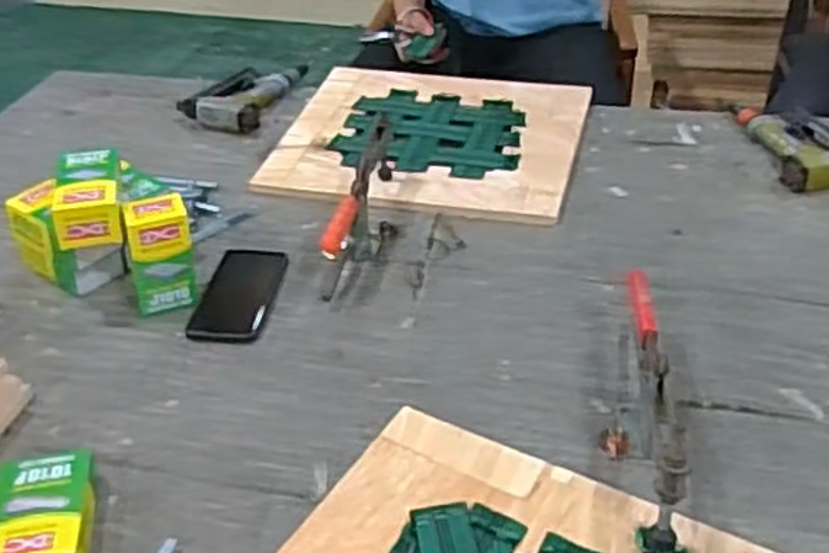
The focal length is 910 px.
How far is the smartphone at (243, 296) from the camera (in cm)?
102.9
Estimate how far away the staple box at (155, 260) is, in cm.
100.4
